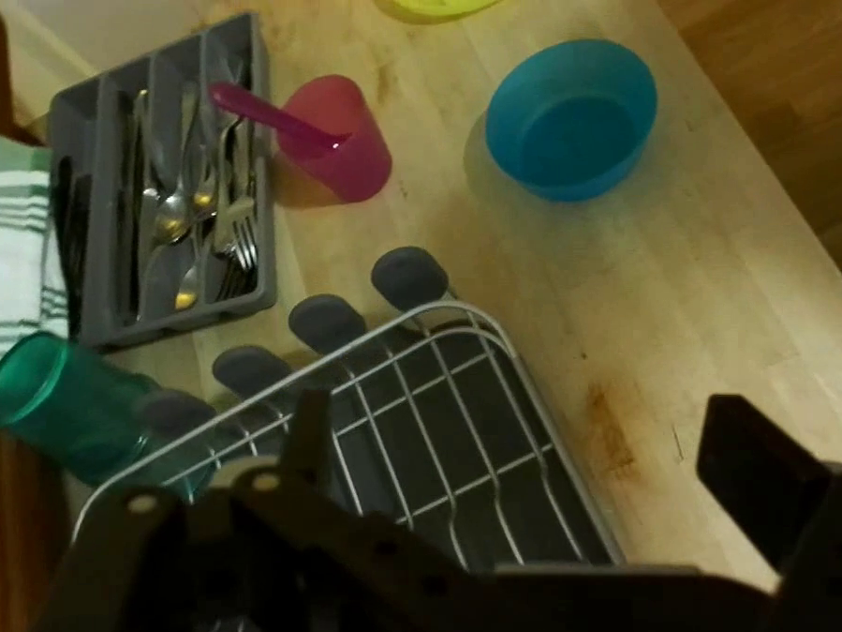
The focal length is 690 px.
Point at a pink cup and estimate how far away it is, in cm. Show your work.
Location: (355, 178)
Edges: (303, 85), (361, 201)
Span in pixels = √((361 − 303)² + (201 − 85)²) = 130 px
Actual span ≈ 10.2 cm
Distance from the camera = focal length × actual span / span in pixels = 690 × 10.2 / 130 = 54.1 cm
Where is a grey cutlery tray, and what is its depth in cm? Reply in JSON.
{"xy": [182, 323], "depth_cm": 58.0}
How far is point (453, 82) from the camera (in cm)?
59.2
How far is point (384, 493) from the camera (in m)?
0.454
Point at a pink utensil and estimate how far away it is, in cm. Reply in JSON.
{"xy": [261, 112], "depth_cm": 52.8}
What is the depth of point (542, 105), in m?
0.542
